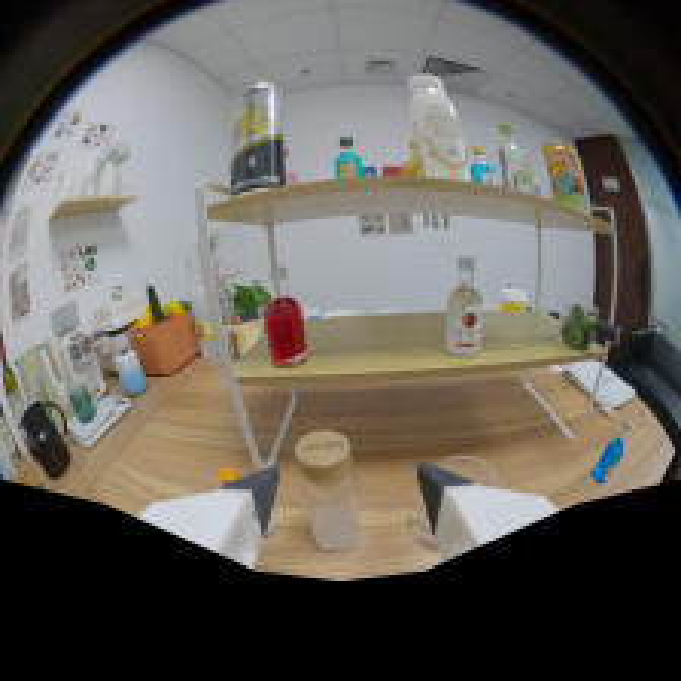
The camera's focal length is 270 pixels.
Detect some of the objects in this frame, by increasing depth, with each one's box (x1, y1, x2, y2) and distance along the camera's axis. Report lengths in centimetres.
clear glass bottle: [295, 429, 359, 550]; 16.3 cm
clear glass bottle: [499, 125, 535, 195]; 17.7 cm
clear glass bottle: [444, 258, 483, 356]; 23.8 cm
red glass bottle: [264, 268, 307, 368]; 25.2 cm
clear glass bottle: [471, 146, 496, 185]; 26.6 cm
clear glass bottle: [334, 137, 362, 179]; 28.3 cm
two-tier wooden shelf: [195, 176, 617, 468]; 30.0 cm
orange storage basket: [128, 310, 198, 377]; 59.2 cm
white bottle: [188, 246, 216, 359]; 69.7 cm

